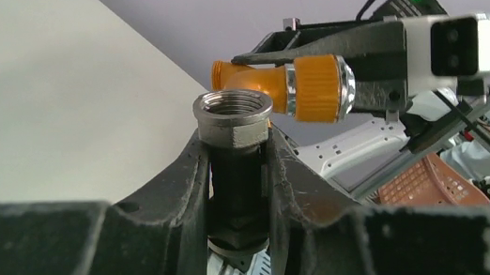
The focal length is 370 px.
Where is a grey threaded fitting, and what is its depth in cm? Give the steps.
Location: (232, 117)
Edges: (196, 119), (267, 119)
Size in the image = 267 - 196 = 71 px
Real size ≈ 2.3 cm
Depth = focal length * real size / size in the image = 370 * 2.3 / 71 = 12.0 cm
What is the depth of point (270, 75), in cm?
20.3
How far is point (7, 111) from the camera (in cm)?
49.7
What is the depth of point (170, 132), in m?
0.667
